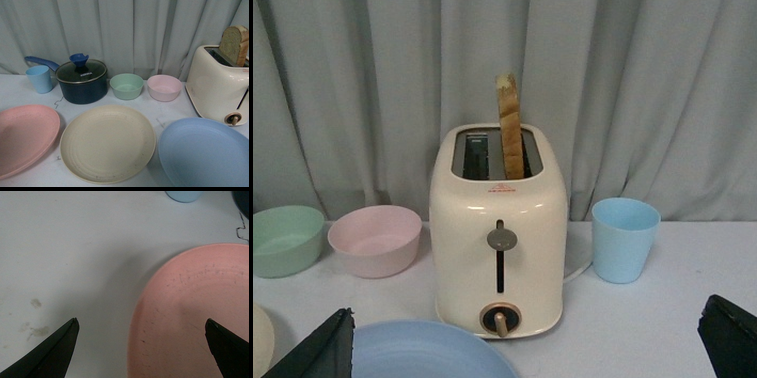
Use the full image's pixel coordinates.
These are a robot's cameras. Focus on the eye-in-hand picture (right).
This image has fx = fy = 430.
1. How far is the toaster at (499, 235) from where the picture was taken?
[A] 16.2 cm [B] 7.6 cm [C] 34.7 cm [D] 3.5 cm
[C]
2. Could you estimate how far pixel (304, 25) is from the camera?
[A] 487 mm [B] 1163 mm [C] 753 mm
[A]
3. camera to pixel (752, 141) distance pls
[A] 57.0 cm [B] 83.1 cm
[A]
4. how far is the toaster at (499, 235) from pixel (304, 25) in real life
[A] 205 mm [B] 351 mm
[B]
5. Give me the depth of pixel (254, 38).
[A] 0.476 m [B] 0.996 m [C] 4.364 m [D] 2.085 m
[A]
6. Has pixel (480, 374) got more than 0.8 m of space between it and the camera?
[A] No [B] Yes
[A]
